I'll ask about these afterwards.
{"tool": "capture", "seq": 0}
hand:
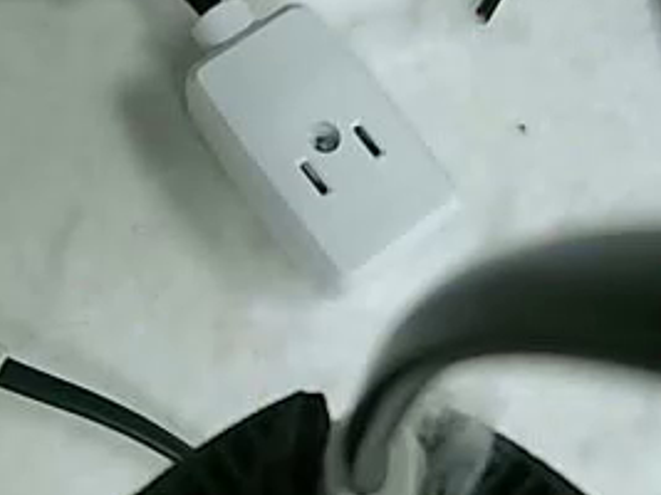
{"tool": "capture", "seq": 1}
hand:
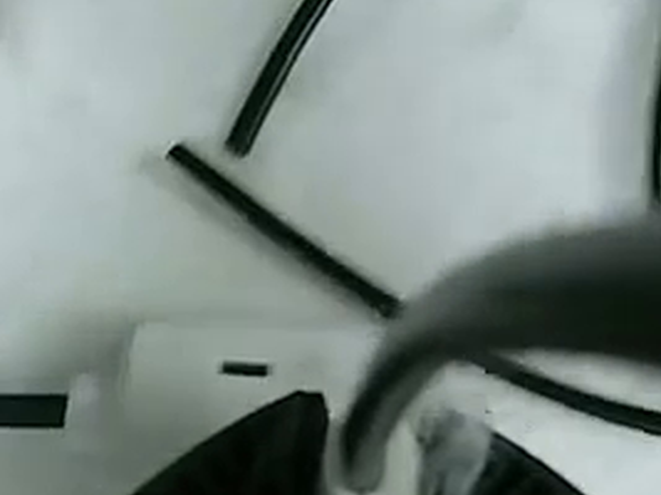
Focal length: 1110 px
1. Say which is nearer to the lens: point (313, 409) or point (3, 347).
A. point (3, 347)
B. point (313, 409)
B. point (313, 409)
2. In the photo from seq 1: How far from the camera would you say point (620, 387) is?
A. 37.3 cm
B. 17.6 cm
B. 17.6 cm
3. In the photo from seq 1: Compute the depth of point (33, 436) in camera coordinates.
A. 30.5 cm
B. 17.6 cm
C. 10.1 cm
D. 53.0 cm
B. 17.6 cm
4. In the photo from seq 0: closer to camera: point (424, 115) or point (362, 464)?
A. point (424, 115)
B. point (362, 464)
B. point (362, 464)
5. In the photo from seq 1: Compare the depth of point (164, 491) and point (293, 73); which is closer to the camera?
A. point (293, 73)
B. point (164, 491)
B. point (164, 491)
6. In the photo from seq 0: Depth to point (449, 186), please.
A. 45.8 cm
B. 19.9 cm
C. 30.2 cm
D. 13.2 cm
B. 19.9 cm
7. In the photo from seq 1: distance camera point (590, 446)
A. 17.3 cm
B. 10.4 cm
A. 17.3 cm
